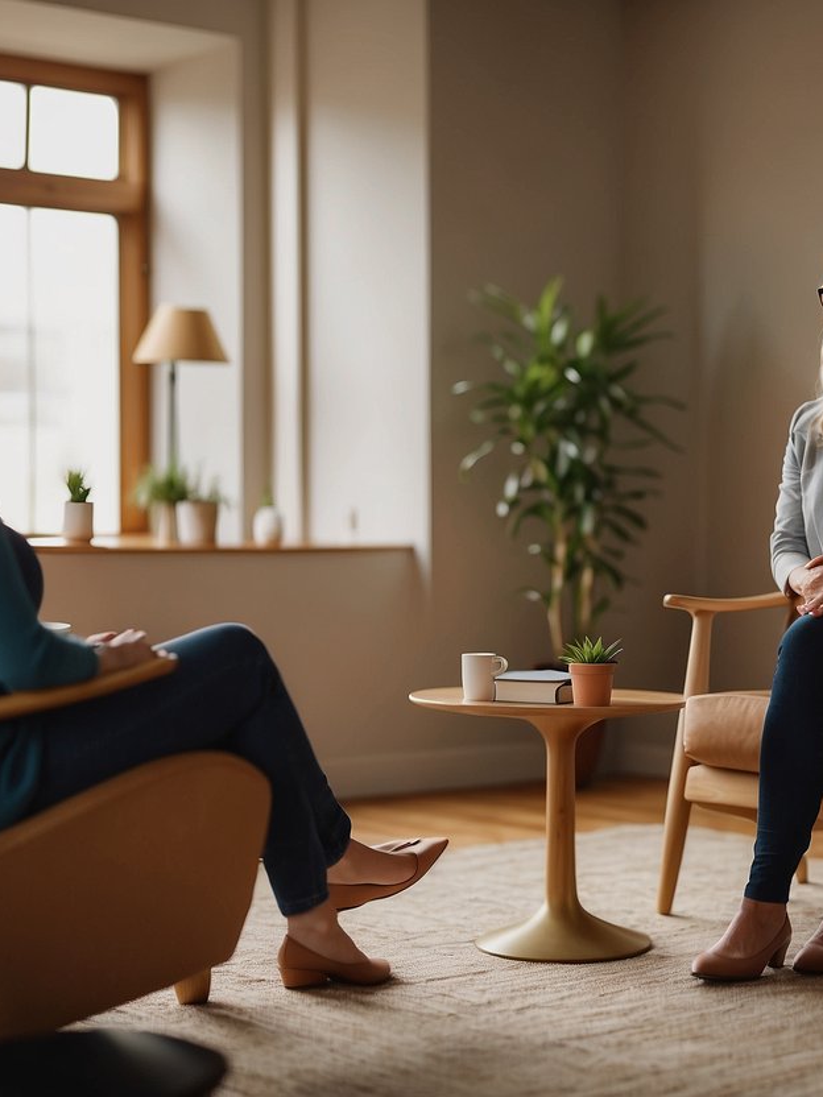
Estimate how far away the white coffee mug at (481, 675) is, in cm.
295.3
